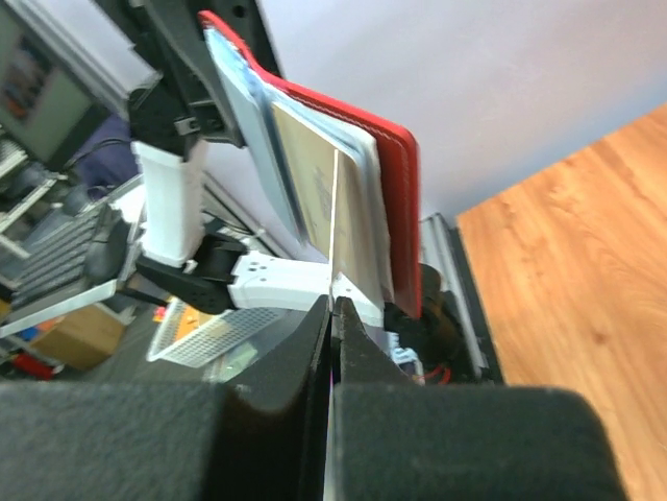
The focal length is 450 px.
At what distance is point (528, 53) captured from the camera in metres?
0.66

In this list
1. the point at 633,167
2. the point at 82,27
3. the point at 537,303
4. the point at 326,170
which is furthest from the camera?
the point at 82,27

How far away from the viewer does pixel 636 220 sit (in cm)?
55.3

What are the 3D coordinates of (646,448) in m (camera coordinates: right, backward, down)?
(0.282, -0.388, 0.178)

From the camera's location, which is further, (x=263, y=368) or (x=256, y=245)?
(x=256, y=245)

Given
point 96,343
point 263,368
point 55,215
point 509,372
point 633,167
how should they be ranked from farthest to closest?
point 55,215 > point 96,343 > point 633,167 > point 509,372 > point 263,368

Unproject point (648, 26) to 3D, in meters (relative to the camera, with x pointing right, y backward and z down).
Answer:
(0.462, -0.627, -0.328)

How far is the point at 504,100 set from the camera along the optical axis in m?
0.70

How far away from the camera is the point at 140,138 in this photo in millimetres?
413

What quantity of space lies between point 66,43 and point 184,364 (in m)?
0.63

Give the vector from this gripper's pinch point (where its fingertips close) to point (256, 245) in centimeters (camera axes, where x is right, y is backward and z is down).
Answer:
(-14.3, -69.8, -2.8)

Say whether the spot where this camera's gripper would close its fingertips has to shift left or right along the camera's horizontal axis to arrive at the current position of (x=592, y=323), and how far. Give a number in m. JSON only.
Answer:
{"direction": "right", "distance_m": 0.297}

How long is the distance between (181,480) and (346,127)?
13.3 cm

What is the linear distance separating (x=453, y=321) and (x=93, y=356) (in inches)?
160.16

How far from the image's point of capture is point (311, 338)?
0.10 m

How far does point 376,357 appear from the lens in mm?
91

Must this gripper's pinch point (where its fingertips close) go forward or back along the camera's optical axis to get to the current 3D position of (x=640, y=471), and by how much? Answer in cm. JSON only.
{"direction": "forward", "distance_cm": 23.0}

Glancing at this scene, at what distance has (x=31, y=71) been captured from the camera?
594 mm

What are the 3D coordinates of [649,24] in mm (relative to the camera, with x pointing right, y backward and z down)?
(462, -625, -330)

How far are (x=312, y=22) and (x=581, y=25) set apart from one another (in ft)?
1.29

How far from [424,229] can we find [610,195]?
316mm

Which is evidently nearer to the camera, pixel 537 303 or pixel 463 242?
pixel 537 303

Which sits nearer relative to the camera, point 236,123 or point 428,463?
point 428,463

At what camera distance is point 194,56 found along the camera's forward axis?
0.835 feet

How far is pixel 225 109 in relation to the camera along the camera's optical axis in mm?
245

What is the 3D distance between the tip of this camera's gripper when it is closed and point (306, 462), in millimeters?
87

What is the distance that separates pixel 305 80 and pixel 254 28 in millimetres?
447
